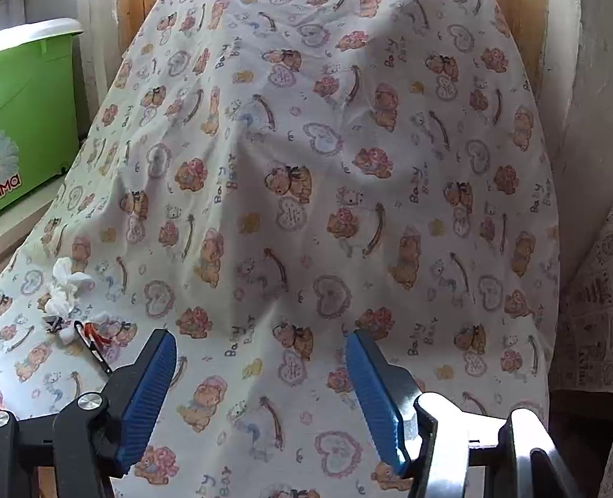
[request] which one closer to camera, the surface at 148,74 or the surface at 404,80?
A) the surface at 404,80
B) the surface at 148,74
[reply] A
[request] Pick the nearer of the surface at 78,255 and the surface at 345,236.
A) the surface at 345,236
B) the surface at 78,255
[reply] A
[request] Guess how far the surface at 514,317 is from the lens.
A) 45.5 centimeters
B) 28.8 centimeters
[reply] B
[request] What is the depth value of the surface at 389,356?
A) 27.3 centimeters
B) 48.6 centimeters
[reply] A
[request] Estimate how far the surface at 345,236 lies from the surface at 514,317 in the physical scene.
A) 39.3 centimeters
B) 19.8 centimeters
[reply] B
[request] Distance of the surface at 492,244 from the lens?
A) 59.5 centimeters
B) 30.6 centimeters
[reply] B
